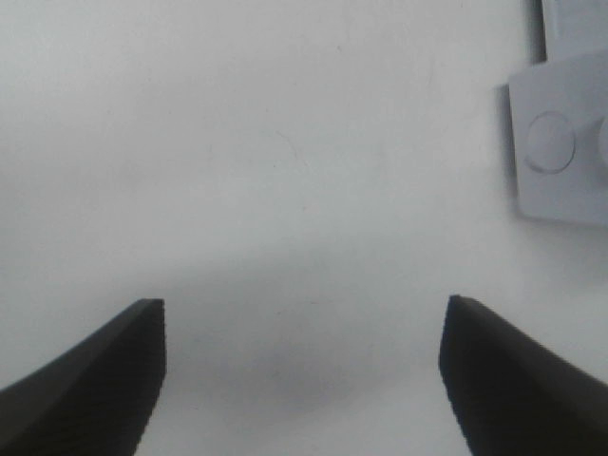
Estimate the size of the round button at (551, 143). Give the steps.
Physical size ≈ 3.7 cm
Endpoints: (551, 112), (551, 173)
Size in the image = 173 - 112 = 61 px
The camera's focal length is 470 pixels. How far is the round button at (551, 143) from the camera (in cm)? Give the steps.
Depth = focal length × physical size / size in the image = 470 × 3.7 / 61 = 28.5 cm
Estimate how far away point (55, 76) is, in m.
0.238
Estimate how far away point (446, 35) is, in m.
0.322
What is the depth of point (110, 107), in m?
0.248
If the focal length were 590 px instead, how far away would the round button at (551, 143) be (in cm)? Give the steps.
Depth = focal length × physical size / size in the image = 590 × 3.7 / 61 = 35.8 cm
